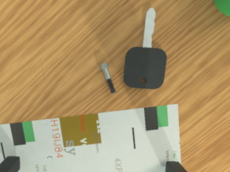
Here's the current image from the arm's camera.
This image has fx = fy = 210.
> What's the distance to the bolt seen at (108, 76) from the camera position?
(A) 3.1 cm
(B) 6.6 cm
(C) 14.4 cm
C
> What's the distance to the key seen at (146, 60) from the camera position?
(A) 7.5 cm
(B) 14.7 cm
B
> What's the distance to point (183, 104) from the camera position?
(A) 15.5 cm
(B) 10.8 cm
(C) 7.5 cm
A
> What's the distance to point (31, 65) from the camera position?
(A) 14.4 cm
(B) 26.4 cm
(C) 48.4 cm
A
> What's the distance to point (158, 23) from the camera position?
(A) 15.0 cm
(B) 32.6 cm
A
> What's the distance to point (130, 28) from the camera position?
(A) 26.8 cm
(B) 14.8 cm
B
